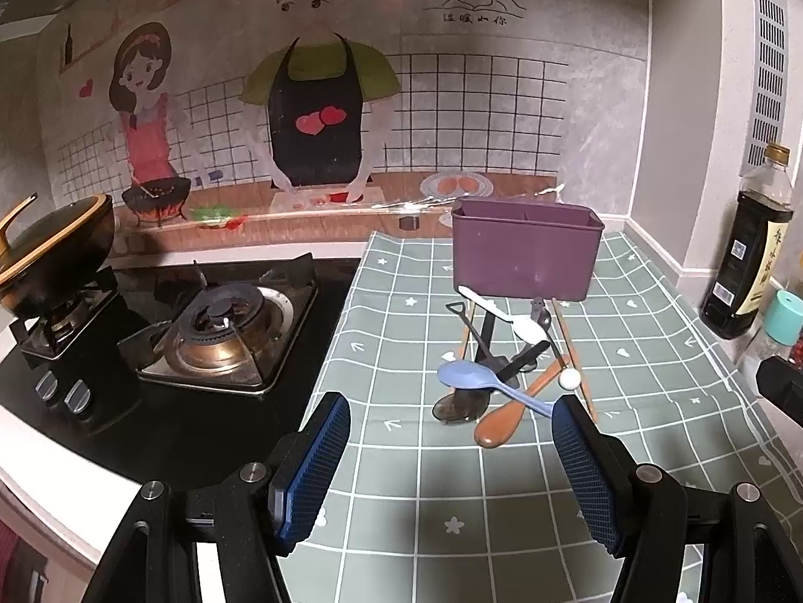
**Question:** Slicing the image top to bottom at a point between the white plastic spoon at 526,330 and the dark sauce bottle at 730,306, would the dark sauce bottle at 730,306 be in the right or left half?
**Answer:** Right.

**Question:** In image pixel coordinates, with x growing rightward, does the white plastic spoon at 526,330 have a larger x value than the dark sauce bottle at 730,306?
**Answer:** No.

